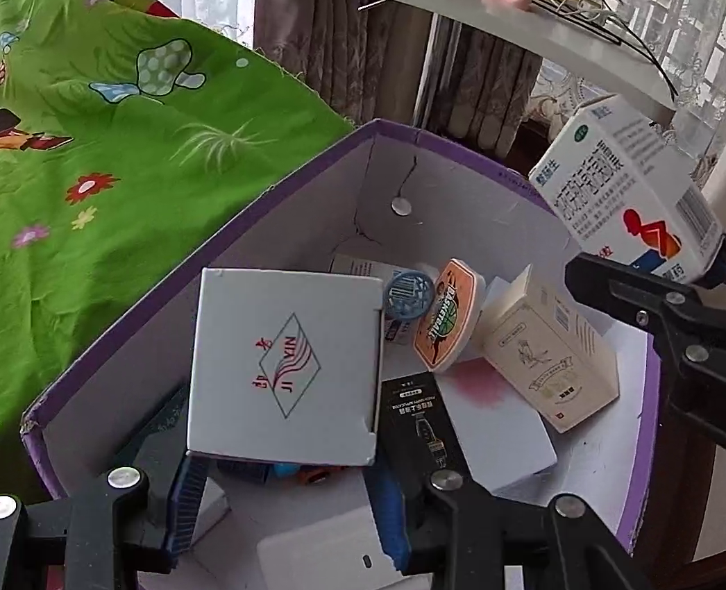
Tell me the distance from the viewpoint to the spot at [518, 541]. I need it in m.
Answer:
0.070 metres.
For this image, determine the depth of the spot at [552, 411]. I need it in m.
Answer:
0.259 metres.
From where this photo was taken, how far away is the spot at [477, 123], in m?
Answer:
1.363 metres.
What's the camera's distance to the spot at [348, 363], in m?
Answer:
0.086 metres.
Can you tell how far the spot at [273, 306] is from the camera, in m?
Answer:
0.086 metres.
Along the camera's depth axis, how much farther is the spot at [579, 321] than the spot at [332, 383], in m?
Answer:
0.167 metres.
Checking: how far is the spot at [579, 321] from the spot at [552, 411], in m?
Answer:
0.061 metres.
